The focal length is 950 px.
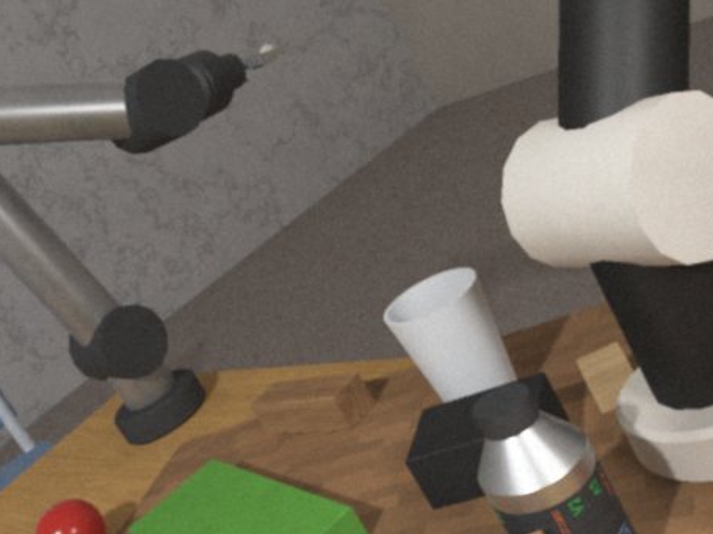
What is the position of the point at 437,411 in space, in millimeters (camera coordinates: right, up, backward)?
(57, -101, -670)

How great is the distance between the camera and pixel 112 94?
3.163 feet

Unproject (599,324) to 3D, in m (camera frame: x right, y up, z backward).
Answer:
(0.188, -0.046, -0.763)

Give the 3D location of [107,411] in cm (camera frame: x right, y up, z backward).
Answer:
(-32.7, -18.9, -122.2)

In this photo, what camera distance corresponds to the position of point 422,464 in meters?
0.626

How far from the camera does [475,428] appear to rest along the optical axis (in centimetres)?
62.3

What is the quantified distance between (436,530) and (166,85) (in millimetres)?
558

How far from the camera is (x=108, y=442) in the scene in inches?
43.54

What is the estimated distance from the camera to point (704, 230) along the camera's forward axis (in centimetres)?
49.3

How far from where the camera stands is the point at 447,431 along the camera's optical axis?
2.090 ft

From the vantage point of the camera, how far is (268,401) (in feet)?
2.840

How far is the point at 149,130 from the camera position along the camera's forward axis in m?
0.963

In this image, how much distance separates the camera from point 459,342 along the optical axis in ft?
2.215
